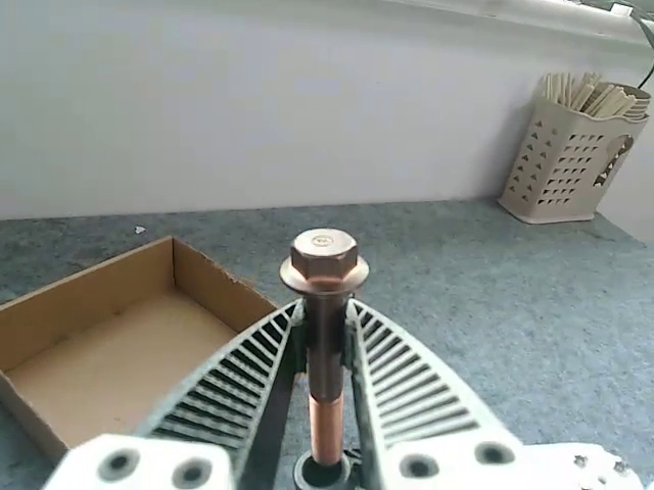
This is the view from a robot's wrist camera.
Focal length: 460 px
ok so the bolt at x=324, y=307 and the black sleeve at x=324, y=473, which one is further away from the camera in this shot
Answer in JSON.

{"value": "black sleeve"}

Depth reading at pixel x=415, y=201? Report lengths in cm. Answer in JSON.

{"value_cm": 63.2}

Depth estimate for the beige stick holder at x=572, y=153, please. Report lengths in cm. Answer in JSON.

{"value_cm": 58.9}

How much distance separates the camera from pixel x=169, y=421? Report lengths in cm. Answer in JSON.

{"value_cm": 8.7}

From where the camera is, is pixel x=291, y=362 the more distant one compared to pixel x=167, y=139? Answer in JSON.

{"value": false}

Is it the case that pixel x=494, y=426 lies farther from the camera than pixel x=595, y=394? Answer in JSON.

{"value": false}

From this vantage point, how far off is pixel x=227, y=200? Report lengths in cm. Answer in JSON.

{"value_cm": 51.9}

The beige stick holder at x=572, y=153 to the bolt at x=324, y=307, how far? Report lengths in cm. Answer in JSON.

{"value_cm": 57.9}

